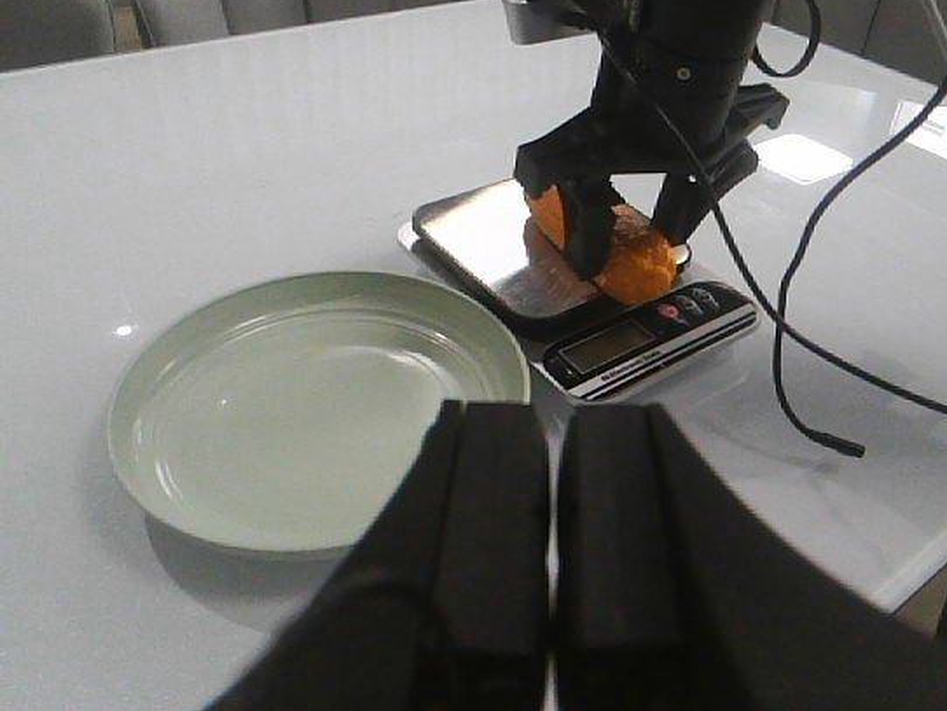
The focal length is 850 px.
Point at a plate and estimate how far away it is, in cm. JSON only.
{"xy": [269, 421], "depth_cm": 42.8}
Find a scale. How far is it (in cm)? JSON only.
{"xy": [596, 346], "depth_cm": 47.0}
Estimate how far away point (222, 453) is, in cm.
40.8
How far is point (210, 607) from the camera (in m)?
0.352
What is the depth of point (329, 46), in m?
0.901
